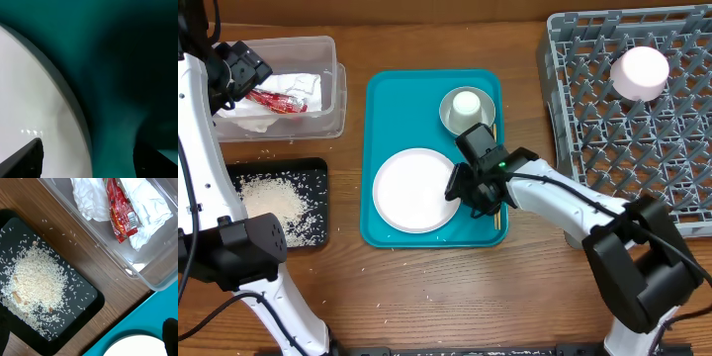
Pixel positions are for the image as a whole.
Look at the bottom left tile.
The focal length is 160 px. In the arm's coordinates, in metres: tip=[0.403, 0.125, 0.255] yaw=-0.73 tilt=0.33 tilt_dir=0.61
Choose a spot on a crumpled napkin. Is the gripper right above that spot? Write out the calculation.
Crumpled napkin: pixel (91, 198)
Spot straight below the gripper: (77, 266)
Gap right in the image ≈ 0.027 m
Gap up in the image ≈ 0.137 m
Image right, in the arm's axes = (cos(yaw), sin(yaw)) = (cos(-0.73), sin(-0.73)) = (0.745, -0.667)
Image up, in the arm's axes = (-sin(yaw), cos(yaw)) = (0.667, 0.745)
Move = gap right · image right + gap up · image up = 0.027 · (0.745, -0.667) + 0.137 · (0.667, 0.745) = (0.111, 0.084) m
New position = tip + move = (0.403, 0.125) + (0.111, 0.084) = (0.514, 0.209) m
Length of the move = √(0.111² + 0.084²) = 0.139 m
Lined up (within 0.02 m)? 0.139 ≥ 0.02, so no
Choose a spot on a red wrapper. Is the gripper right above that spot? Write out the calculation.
Red wrapper: pixel (120, 212)
Spot straight below the gripper: (77, 266)
Gap right in the image ≈ 0.083 m
Gap up in the image ≈ 0.111 m
Image right, in the arm's axes = (cos(yaw), sin(yaw)) = (cos(-0.73), sin(-0.73)) = (0.745, -0.667)
Image up, in the arm's axes = (-sin(yaw), cos(yaw)) = (0.667, 0.745)
Move = gap right · image right + gap up · image up = 0.083 · (0.745, -0.667) + 0.111 · (0.667, 0.745) = (0.136, 0.027) m
New position = tip + move = (0.403, 0.125) + (0.136, 0.027) = (0.539, 0.152) m
Length of the move = √(0.136² + 0.027²) = 0.139 m
Lined up (within 0.02 m)? 0.139 ≥ 0.02, so no
